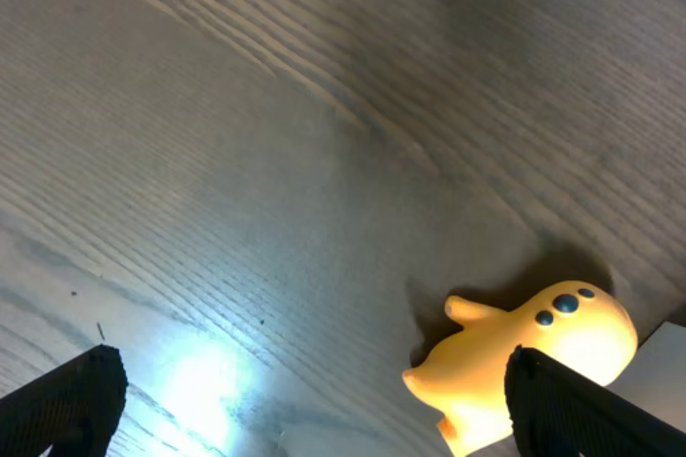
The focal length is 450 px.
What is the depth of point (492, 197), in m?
0.318
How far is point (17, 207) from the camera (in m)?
0.321
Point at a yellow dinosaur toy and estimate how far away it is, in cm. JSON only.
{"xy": [573, 323], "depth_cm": 25.8}
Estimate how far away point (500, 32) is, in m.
0.319
